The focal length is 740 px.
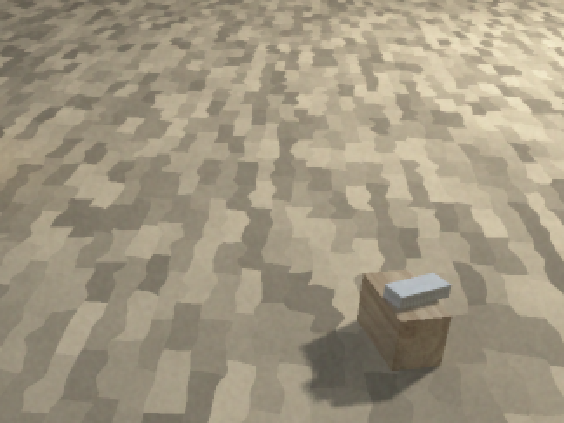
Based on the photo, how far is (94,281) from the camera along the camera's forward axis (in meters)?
0.580

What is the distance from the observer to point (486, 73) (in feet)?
4.097

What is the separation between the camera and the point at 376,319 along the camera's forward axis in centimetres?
51.8

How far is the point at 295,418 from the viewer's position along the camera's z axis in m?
0.446

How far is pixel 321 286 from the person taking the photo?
59.6cm
